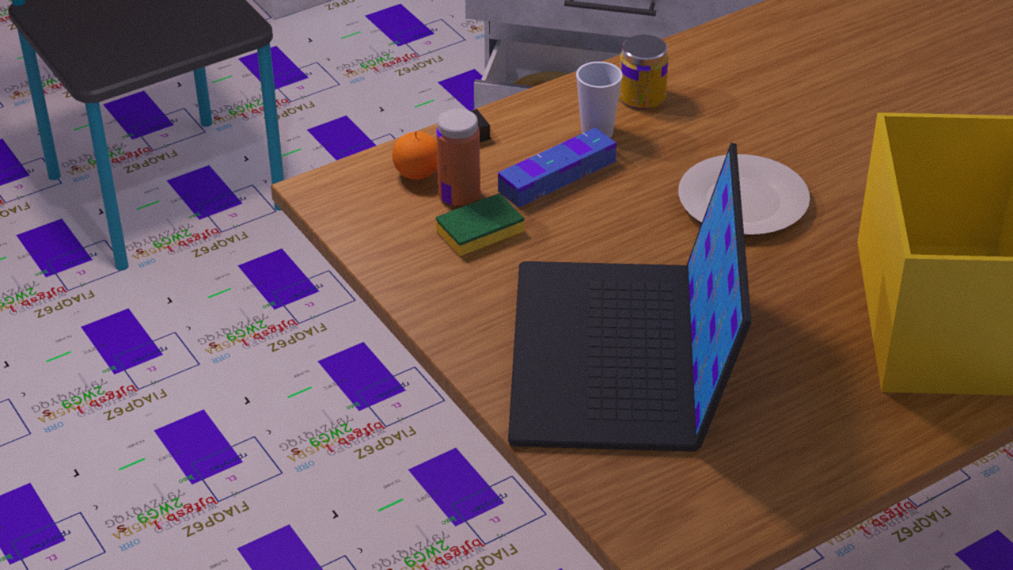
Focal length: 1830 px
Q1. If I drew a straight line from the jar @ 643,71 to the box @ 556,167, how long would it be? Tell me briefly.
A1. Looks like 0.2 m.

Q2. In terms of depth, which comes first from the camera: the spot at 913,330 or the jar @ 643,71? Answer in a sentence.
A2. It looks like the spot at 913,330 is nearer.

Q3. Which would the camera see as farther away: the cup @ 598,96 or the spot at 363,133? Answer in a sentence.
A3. The more distant is the spot at 363,133.

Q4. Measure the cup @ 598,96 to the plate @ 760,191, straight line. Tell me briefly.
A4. Looks like 0.3 m.

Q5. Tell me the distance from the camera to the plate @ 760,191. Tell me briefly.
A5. Maybe 2.6 m.

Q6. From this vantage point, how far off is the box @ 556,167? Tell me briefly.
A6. About 2.6 m.

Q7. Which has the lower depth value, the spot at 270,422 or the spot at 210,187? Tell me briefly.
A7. The spot at 270,422, I think.

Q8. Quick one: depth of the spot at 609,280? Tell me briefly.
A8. Roughly 2.5 m from the viewpoint.

